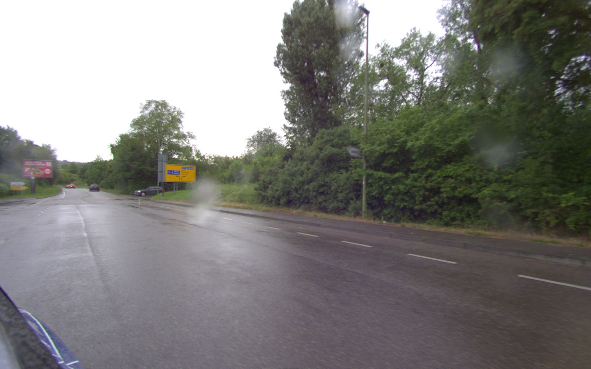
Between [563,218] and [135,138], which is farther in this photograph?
[135,138]

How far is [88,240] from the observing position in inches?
335

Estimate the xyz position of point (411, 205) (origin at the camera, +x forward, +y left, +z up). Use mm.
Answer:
(11254, -4403, -802)

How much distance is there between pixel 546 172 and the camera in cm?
791

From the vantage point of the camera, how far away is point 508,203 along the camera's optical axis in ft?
27.4

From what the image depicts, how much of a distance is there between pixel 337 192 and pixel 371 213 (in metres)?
2.25

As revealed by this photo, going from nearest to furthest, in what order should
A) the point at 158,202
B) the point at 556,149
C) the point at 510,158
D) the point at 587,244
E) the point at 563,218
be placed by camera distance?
1. the point at 587,244
2. the point at 563,218
3. the point at 556,149
4. the point at 510,158
5. the point at 158,202

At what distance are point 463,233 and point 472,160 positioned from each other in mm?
2689

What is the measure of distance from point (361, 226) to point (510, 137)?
5.08 meters

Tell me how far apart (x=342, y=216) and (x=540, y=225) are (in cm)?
638

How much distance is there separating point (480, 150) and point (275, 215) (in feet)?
28.6

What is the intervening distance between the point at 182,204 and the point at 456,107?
21982 millimetres

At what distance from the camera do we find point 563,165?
9.11 m

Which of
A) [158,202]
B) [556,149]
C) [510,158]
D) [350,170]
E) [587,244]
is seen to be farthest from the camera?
[158,202]

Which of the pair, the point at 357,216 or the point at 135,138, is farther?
the point at 135,138

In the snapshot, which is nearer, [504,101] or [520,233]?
[520,233]

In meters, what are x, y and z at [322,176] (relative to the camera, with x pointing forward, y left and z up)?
(14.75, -1.50, 0.32)

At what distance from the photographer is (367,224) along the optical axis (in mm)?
10398

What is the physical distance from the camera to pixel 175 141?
57747 mm

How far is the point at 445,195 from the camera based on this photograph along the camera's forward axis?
9.67m

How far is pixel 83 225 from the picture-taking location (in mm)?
11725

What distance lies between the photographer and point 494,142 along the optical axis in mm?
11367

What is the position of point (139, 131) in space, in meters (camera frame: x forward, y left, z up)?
(47.92, 23.62, 7.86)
